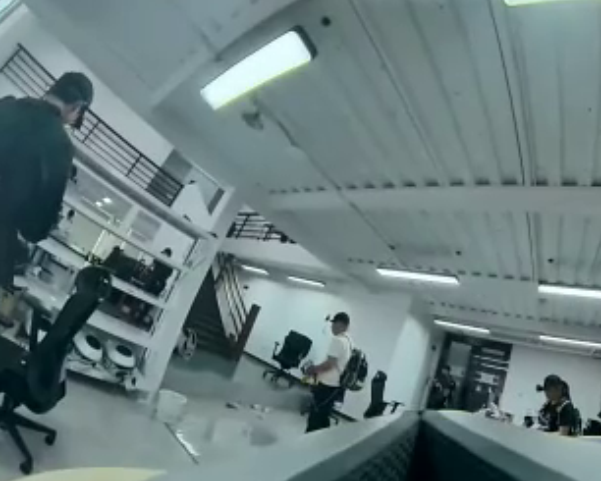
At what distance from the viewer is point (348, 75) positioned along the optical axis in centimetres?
193.7

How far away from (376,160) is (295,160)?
977 mm

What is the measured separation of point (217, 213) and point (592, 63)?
4.00m

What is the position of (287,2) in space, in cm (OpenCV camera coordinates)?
(-15.9, -126.9, 143.9)

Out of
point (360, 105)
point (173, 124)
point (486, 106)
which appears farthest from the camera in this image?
point (173, 124)

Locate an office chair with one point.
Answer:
(46,350)

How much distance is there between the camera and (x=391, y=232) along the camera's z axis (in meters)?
3.71

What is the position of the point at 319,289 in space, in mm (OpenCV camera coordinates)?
(340, 954, 5833)

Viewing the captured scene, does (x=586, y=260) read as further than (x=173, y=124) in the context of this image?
No

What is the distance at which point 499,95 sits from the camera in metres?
1.42

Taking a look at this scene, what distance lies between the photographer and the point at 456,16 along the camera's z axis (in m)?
1.20

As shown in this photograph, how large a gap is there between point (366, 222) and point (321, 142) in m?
1.35

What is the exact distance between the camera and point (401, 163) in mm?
2488

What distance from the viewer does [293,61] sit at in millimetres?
1587

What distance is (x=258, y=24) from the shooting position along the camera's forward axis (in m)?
1.69

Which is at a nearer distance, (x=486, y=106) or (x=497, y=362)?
(x=486, y=106)

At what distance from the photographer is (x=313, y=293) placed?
5857 mm

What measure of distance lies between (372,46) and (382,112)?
0.55 meters
